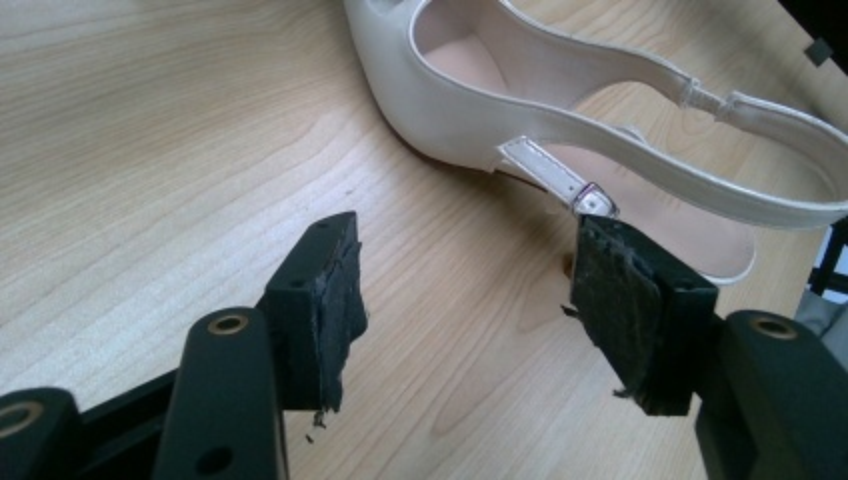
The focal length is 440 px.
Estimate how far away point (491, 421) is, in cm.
17.5
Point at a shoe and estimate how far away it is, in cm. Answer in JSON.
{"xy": [491, 53], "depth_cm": 22.7}
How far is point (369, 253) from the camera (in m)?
0.180
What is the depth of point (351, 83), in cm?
20.7
